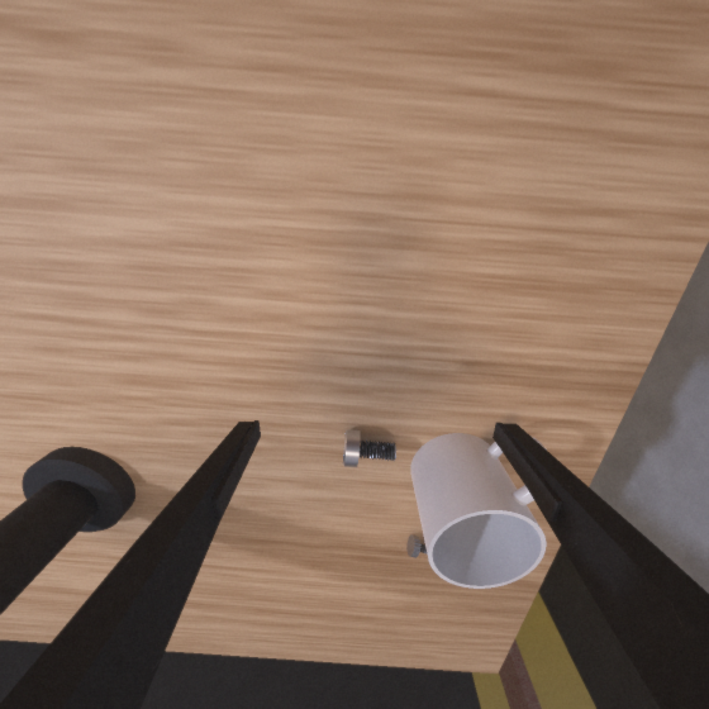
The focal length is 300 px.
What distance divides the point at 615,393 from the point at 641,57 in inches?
8.54

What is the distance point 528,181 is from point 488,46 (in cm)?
7.5

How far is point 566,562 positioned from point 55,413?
5.577 ft

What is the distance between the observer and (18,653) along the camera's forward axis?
48.7 cm

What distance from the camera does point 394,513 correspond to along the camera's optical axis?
0.974 ft

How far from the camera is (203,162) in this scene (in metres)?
0.187

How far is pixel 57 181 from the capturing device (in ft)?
0.632

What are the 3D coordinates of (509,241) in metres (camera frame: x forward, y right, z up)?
(0.200, 0.105, 0.076)

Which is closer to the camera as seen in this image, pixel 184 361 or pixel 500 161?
pixel 500 161

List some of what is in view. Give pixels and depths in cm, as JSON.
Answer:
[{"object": "mug", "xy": [466, 490], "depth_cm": 20.3}, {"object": "bolt", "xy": [365, 450], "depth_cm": 24.3}]

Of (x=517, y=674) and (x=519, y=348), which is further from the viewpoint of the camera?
(x=517, y=674)

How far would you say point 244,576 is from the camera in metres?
0.340

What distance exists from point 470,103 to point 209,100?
0.153 m

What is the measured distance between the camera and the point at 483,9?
15.7cm

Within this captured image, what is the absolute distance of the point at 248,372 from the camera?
0.793 ft

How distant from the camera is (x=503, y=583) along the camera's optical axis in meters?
0.213

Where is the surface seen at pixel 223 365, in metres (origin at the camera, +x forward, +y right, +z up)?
(0.240, -0.106, -0.009)

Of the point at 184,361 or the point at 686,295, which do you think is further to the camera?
the point at 686,295
